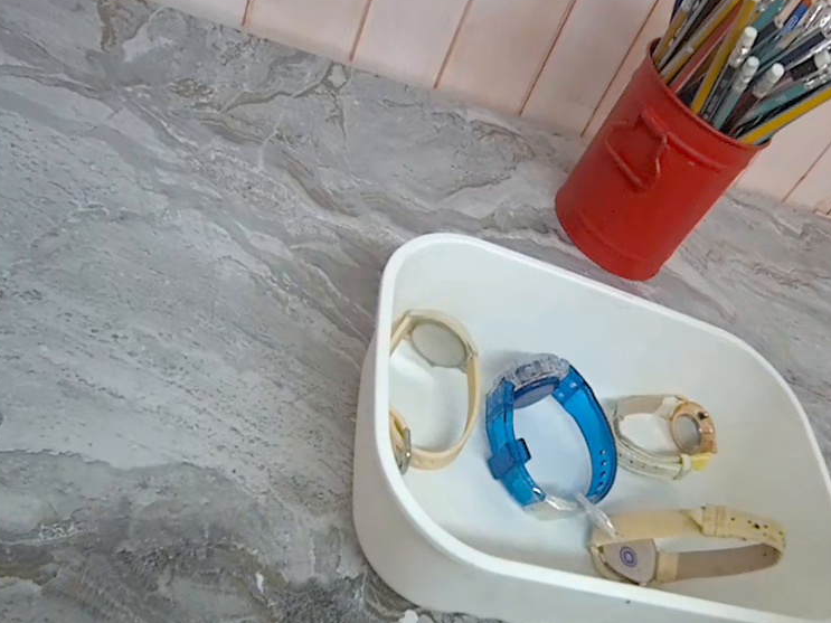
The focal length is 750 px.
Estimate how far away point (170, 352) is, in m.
0.327
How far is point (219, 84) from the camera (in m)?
0.438
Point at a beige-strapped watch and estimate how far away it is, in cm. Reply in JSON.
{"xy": [626, 537], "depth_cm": 34.8}
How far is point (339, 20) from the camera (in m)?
0.528
